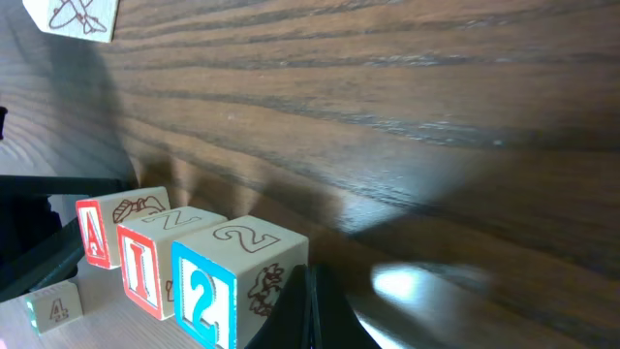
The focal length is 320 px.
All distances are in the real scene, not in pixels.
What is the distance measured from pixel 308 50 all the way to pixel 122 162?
138mm

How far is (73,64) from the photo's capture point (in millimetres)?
200

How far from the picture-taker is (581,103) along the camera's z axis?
2.16 inches

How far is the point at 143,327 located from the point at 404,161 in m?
0.195

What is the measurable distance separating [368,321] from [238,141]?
0.072 meters

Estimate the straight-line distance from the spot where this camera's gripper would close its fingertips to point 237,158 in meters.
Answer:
0.051

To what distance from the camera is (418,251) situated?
7.7 cm

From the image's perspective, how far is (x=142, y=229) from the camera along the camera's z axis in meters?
0.109

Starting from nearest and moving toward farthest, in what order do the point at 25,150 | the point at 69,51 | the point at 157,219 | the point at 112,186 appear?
the point at 157,219, the point at 112,186, the point at 69,51, the point at 25,150

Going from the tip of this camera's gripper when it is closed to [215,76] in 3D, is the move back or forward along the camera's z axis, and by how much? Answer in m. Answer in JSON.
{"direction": "forward", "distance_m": 0.020}

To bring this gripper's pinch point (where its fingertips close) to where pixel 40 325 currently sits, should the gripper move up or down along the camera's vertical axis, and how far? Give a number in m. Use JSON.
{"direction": "down", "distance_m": 0.085}

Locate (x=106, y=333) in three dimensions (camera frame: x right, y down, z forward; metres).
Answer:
(-0.154, 0.123, 0.239)

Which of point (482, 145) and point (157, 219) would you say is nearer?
point (482, 145)

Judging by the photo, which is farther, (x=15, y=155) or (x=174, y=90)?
(x=15, y=155)

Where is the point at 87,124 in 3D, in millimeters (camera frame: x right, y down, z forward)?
(-140, -31, 199)

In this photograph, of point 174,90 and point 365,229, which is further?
point 174,90

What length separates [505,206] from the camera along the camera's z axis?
6.4 centimetres

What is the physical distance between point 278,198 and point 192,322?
0.045 m

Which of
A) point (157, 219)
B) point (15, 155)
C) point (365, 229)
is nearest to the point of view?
point (365, 229)

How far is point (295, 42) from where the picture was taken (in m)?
0.090

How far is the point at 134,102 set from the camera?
156mm

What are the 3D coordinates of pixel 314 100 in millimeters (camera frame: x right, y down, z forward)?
(2, -21, 90)

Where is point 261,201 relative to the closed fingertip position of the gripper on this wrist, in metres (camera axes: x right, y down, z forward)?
(-0.016, -0.025, 0.014)

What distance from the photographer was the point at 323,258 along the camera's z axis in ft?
0.316

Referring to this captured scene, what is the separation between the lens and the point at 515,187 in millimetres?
63

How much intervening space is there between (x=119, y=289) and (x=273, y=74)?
19.2 cm

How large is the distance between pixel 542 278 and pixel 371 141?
4.6cm
